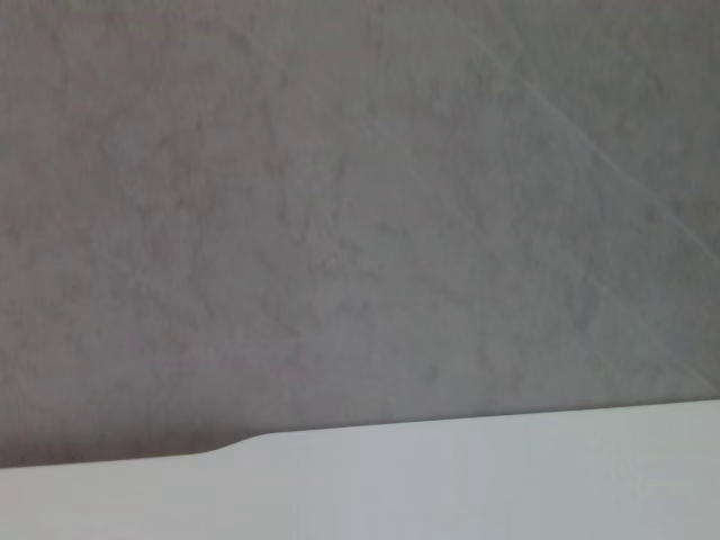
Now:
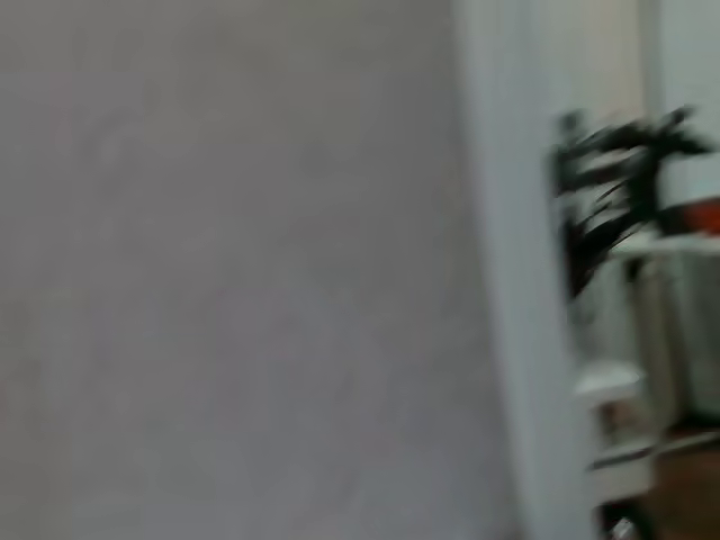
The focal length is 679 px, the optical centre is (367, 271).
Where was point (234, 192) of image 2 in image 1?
[455, 18]
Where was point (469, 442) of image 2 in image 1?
[678, 313]
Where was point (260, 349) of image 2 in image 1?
[465, 194]
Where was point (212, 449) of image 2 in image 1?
[408, 290]
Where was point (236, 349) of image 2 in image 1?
[441, 192]
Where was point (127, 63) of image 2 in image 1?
out of view
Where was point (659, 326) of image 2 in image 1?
out of view
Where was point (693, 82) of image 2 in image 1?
out of view
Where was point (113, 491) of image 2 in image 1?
[313, 318]
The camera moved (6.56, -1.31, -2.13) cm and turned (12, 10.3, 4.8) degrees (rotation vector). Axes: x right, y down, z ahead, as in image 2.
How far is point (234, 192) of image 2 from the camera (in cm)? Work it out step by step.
Same point in image 1: (455, 18)
Lens distortion: small
With the camera's turn undone = (455, 18) rotated by (-12, -10.3, -4.8) degrees = (316, 170)
Shift in x = 316 - 234 = 82 px
Pixels from centre = 316 - 367 = -51 px
Depth = (focal length * move right - pixels from centre * move ahead) / shift = (679 * 6.56 - (-51) * (-2.13)) / 82 = (4454.24 - 108.63) / 82 = 4345.61 / 82 = 53.0 cm
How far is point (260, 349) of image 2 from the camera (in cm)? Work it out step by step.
Same point in image 1: (465, 194)
Lens distortion: small
With the camera's turn undone = (465, 194) rotated by (-12, -10.3, -4.8) degrees = (341, 334)
Shift in x = 341 - 260 = 81 px
Pixels from centre = 341 - 367 = -26 px
Depth = (focal length * move right - pixels from centre * move ahead) / shift = (679 * 6.56 - (-26) * (-2.13)) / 81 = (4454.24 - 55.38) / 81 = 4398.86 / 81 = 54.3 cm
